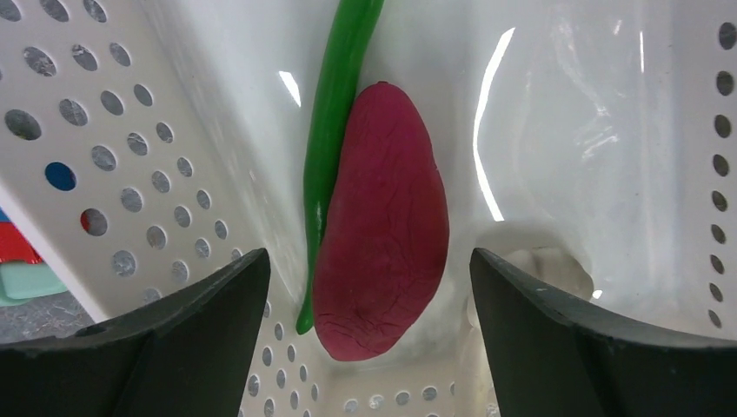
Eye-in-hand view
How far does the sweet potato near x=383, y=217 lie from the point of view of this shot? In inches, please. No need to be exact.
I'd estimate 5 inches.

